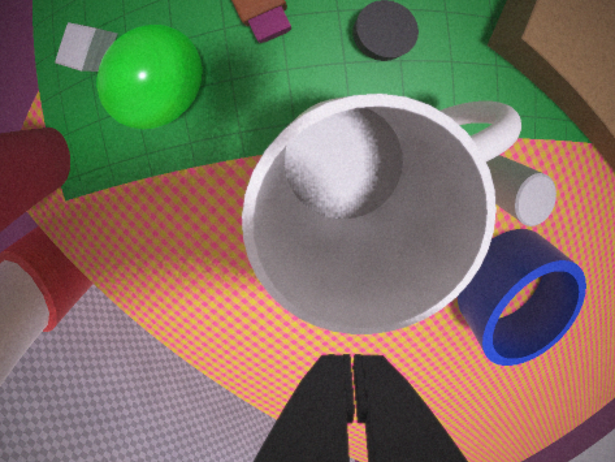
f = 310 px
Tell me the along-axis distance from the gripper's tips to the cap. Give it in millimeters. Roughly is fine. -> 91 mm forward.
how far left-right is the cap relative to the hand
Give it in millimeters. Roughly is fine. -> It comes to 21 mm right.
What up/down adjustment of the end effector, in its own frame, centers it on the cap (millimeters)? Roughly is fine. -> 115 mm up relative to the gripper axis.
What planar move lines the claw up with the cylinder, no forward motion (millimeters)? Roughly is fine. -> 84 mm right and 43 mm up, roughly.
